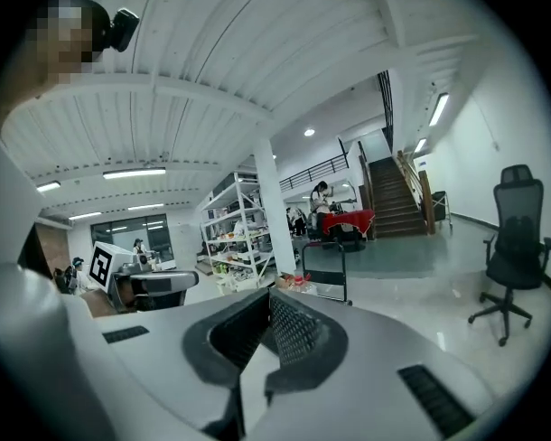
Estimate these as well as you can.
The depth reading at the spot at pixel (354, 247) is 262 cm.
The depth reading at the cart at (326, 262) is 227 cm.
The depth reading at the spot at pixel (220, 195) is 229 cm.
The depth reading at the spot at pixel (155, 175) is 259 cm.
